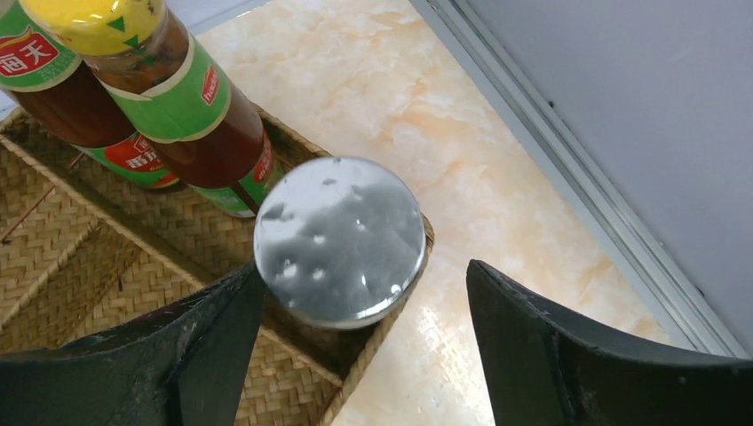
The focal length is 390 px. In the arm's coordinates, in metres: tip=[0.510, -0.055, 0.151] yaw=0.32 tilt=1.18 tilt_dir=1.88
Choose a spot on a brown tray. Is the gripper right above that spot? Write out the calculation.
Brown tray: at (116, 248)
Going straight down, the gripper lands at: (366, 268)
Error right in the picture: about -0.157 m
Error up in the picture: about 0.027 m
Picture right, in the arm's axes = (cos(yaw), sin(yaw)) = (cos(0.32), sin(0.32)) = (0.949, 0.315)
Picture up, in the arm's axes = (-sin(yaw), cos(yaw)) = (-0.315, 0.949)
Move = error right * picture right + error up * picture up = -0.157 * (0.949, 0.315) + 0.027 * (-0.315, 0.949) = (-0.157, -0.024) m
Target = tip + move = (0.510, -0.055) + (-0.157, -0.024) = (0.353, -0.079) m
Distance to move = sqrt((-0.157)^2 + (-0.024)^2) = 0.159 m
Lined up (within 0.02 m)? 0.159 >= 0.02, so no
